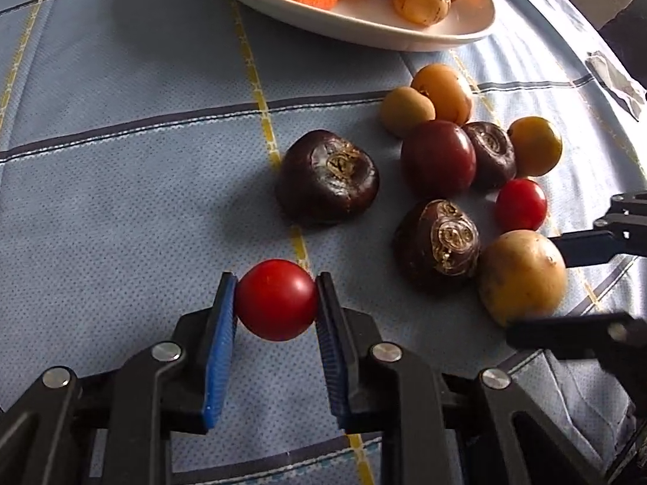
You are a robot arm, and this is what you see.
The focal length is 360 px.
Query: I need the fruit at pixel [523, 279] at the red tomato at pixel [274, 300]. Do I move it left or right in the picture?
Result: left
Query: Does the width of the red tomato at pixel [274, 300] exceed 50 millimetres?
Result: no
